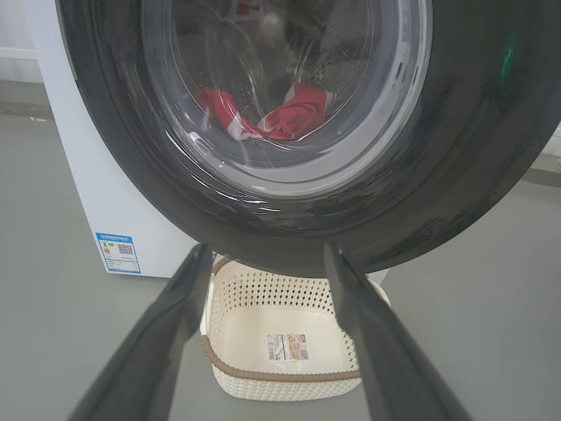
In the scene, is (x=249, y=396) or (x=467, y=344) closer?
(x=249, y=396)

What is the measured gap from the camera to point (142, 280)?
1.988ft

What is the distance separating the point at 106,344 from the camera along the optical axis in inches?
18.93

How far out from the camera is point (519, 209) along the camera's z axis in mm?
1266

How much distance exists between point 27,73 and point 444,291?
5.417ft

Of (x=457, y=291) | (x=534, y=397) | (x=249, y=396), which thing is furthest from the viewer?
(x=457, y=291)

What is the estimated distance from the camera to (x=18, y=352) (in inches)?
17.29

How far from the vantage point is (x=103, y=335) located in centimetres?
49.4

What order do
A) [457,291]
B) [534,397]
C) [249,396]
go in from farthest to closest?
[457,291] → [534,397] → [249,396]

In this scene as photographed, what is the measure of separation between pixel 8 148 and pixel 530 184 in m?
2.301

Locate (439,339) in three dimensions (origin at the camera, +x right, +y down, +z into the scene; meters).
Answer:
(0.362, 0.295, 0.644)

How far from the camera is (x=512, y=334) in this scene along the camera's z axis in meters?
0.696

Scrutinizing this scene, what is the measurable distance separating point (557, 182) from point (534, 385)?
1302 mm

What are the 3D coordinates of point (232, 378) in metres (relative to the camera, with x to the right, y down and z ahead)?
(-0.065, 0.232, 0.379)

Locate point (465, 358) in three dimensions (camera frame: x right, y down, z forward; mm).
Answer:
(407, 326, 616)

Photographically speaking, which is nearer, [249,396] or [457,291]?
[249,396]

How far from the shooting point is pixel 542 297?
0.829 m

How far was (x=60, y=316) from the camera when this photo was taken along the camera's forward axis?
19.81 inches

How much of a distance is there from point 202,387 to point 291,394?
0.520 ft

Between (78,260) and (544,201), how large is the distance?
1.899m

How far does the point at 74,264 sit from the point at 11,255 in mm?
138

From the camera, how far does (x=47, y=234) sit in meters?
0.646
